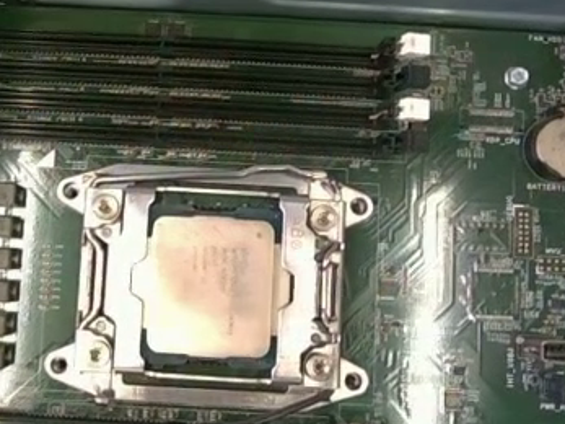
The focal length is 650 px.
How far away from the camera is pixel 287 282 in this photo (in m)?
0.205

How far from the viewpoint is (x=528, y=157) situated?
0.225m

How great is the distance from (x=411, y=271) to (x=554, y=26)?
3.76 inches

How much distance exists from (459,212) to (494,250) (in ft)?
0.054

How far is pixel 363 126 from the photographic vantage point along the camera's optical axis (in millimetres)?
217

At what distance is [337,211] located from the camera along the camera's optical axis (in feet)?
0.693

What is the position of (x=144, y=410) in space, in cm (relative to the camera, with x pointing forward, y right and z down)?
(20.1, -4.4, 6.3)

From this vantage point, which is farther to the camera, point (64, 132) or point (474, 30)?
point (474, 30)

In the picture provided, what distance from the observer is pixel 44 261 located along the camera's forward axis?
200 millimetres

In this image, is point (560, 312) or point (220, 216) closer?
point (220, 216)

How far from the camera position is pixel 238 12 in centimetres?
21.8

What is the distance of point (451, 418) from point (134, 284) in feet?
0.360

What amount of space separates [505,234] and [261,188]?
0.082 metres

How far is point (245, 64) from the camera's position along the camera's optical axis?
21.5 centimetres

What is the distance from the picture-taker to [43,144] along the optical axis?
0.666ft

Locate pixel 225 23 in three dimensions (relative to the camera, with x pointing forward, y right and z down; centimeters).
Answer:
(21.4, -1.9, -6.3)

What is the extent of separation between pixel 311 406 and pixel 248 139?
0.287 feet

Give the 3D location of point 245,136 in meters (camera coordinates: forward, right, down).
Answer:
(0.210, -0.013, -0.025)

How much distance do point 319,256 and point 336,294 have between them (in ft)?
0.042

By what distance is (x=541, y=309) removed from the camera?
0.734 feet

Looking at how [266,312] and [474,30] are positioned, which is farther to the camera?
[474,30]
